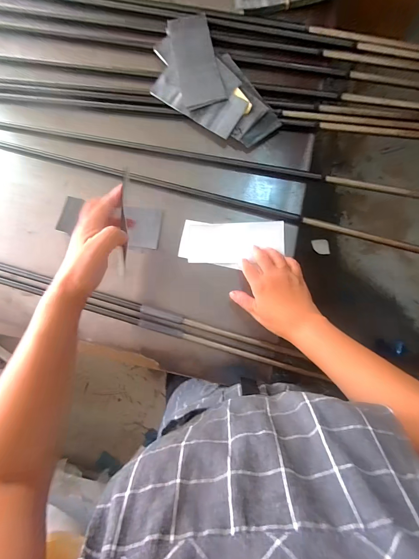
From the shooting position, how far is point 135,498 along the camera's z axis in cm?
19.9

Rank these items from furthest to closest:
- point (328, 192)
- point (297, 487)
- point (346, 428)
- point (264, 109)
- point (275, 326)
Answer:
point (328, 192)
point (264, 109)
point (275, 326)
point (346, 428)
point (297, 487)

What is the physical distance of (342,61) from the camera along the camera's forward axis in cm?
46.5

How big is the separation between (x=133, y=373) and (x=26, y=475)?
43.90 inches

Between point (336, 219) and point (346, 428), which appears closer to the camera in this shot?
point (346, 428)

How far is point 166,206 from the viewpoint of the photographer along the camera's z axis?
48.3cm

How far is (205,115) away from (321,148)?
2.911ft

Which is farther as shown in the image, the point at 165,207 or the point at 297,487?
the point at 165,207

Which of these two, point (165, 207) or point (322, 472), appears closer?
point (322, 472)

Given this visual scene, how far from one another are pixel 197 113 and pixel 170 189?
5.45 inches

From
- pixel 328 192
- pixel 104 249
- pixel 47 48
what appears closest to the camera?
pixel 104 249

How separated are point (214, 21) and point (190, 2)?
6.2 centimetres

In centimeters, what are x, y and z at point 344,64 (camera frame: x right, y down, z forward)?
(22.3, -35.5, 46.2)

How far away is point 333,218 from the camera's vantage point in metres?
1.217

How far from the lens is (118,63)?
0.495 m

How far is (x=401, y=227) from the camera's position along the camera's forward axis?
3.841 feet

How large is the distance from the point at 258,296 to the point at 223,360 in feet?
0.442

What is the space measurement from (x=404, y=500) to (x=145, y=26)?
70.2 cm

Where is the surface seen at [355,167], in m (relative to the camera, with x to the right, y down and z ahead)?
(0.635, -0.487, 1.208)

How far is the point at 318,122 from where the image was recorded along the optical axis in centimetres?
45.6

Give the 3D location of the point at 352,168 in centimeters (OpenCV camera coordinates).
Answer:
(62.2, -48.3, 121.4)

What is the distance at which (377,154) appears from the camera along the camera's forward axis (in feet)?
3.834

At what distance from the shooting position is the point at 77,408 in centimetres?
124.2
